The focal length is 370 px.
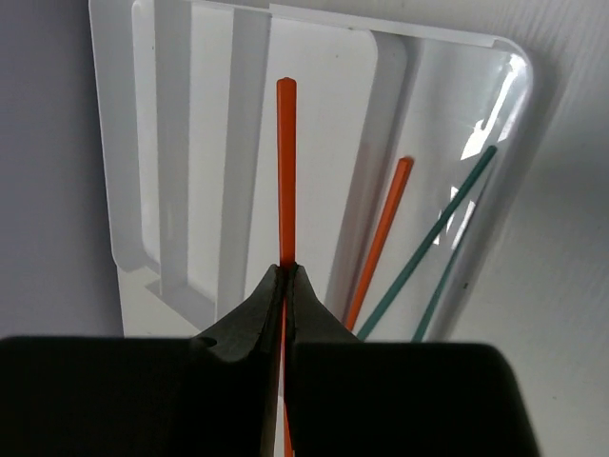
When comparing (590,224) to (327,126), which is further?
(327,126)

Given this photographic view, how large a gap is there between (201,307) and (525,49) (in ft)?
1.070

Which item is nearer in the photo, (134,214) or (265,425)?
(265,425)

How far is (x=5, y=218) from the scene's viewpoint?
0.376m

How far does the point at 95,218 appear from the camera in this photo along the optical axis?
46.0cm

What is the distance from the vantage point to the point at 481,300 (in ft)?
0.718

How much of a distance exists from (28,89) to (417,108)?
36.2cm

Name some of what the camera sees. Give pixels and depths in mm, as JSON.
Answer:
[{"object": "tray", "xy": [205, 143], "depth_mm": 317}, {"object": "orange stick", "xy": [286, 162], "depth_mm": 127}]

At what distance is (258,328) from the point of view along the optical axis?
85mm

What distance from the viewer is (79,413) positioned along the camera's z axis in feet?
0.099

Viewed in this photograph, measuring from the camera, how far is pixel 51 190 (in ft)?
1.325

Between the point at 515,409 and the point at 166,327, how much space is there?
48.4 centimetres

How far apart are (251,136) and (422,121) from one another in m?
0.126

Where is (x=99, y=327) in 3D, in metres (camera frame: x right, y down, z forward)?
(-0.291, 0.132, 0.524)

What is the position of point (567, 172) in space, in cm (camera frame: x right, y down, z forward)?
(12.5, -2.9, 17.6)

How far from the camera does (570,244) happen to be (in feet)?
0.603

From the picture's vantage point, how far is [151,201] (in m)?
0.391
